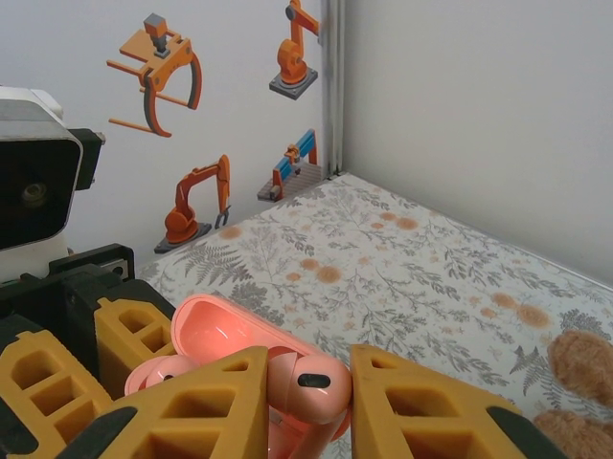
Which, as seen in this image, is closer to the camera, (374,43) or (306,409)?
(306,409)

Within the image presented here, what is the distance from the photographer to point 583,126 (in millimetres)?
547

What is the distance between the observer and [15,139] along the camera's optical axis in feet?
0.335

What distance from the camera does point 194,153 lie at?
2.314ft

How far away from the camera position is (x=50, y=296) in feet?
0.462

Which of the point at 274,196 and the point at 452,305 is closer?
the point at 452,305

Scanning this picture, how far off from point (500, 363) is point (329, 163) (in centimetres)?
61.5

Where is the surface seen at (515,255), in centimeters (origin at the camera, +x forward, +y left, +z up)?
(62.3, -34.6, -4.5)

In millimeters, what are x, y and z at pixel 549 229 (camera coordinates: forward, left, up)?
(643, -415, -1)

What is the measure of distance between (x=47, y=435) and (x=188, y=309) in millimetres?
46

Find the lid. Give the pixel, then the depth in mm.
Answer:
(215, 328), 114 mm

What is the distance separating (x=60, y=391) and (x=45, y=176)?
0.212ft

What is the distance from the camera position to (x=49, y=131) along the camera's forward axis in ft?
0.365

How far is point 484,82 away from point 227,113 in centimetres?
45.8

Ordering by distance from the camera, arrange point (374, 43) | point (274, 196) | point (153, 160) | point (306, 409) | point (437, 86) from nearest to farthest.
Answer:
point (306, 409), point (153, 160), point (437, 86), point (374, 43), point (274, 196)

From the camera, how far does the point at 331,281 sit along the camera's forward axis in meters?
0.593

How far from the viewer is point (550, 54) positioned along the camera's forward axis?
0.543 m

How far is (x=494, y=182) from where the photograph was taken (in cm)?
68.8
